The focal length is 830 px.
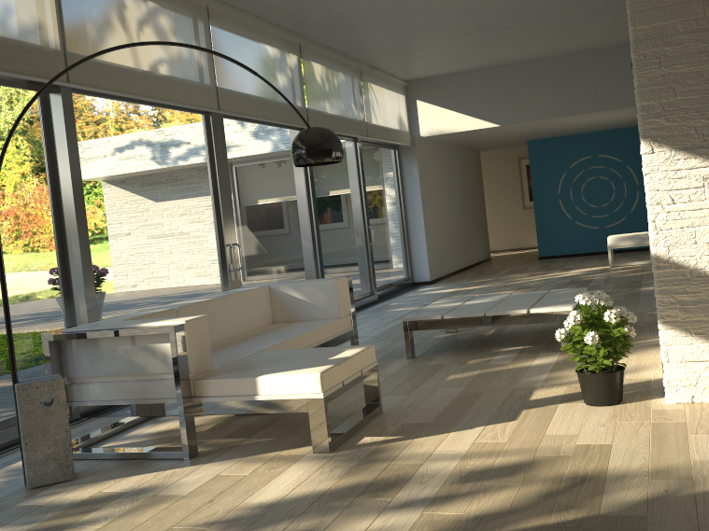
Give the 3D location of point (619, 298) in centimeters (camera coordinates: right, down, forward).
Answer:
(267, 33, 830)

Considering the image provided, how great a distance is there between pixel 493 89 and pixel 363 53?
2.67 meters

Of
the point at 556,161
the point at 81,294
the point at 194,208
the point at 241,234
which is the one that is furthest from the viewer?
the point at 556,161

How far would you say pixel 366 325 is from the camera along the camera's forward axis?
329 inches

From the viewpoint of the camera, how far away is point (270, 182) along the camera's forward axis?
7869 mm

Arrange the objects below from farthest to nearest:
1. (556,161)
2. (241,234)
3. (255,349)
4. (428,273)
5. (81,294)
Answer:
(556,161), (428,273), (241,234), (81,294), (255,349)

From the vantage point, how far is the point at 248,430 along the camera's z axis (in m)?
4.42

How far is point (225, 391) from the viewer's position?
156 inches

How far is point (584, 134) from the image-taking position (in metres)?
14.7

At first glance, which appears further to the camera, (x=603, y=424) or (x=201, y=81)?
(x=201, y=81)

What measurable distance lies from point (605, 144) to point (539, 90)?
3562mm

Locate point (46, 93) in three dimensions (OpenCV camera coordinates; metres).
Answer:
(-1.92, -1.07, 5.17)

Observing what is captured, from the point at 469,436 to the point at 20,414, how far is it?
2.03 meters

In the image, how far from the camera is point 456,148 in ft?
48.3

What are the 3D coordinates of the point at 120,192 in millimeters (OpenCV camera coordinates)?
(-1602, -499, 5675)

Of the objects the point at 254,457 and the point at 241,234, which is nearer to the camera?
the point at 254,457

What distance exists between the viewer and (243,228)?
729 cm

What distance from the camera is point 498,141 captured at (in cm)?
1451

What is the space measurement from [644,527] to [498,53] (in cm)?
904

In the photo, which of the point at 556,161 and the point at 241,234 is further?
the point at 556,161

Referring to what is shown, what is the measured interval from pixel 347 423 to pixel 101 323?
55.5 inches

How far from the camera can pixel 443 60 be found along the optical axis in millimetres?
10855

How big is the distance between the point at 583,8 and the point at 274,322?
5.13 m
